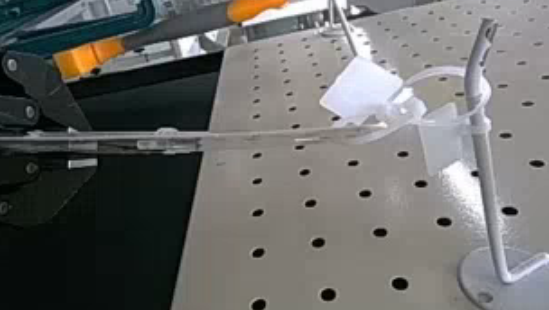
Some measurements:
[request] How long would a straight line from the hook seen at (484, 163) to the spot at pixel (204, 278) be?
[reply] roughly 5.0 inches
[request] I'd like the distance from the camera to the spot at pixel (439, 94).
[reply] roughly 11.1 inches
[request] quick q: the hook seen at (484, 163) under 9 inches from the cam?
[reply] yep
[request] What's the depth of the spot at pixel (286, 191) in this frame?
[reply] roughly 8.8 inches
